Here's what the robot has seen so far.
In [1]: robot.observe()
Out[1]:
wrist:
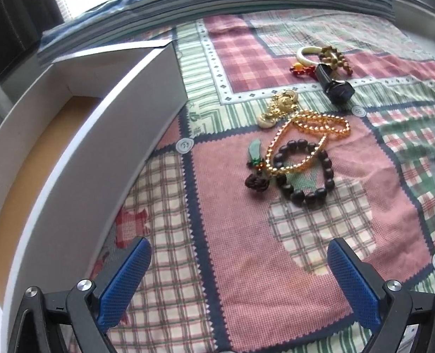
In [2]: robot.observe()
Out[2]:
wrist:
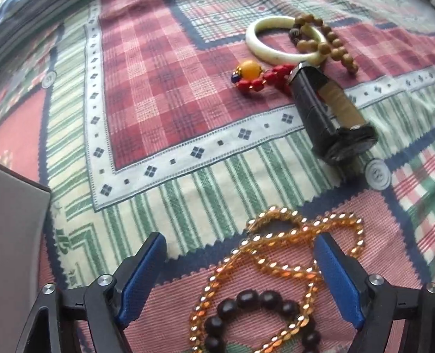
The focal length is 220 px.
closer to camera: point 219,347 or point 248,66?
The nearer to the camera, of point 219,347 and point 248,66, is point 219,347.
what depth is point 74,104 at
From where the picture was taken, point 74,104 is about 6.6 in away.
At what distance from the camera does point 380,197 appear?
The depth of point 380,197 is 4.7 in.
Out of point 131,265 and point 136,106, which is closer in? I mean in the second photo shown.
Of point 131,265 and point 136,106, the shallower in depth is point 131,265.
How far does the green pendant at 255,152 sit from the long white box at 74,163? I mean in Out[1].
Between the long white box at 74,163 and the green pendant at 255,152, the distance is 7.2 in.
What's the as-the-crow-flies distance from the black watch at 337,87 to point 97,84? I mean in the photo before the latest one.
The direct distance between the black watch at 337,87 and point 97,84 works out to 15.2 in.
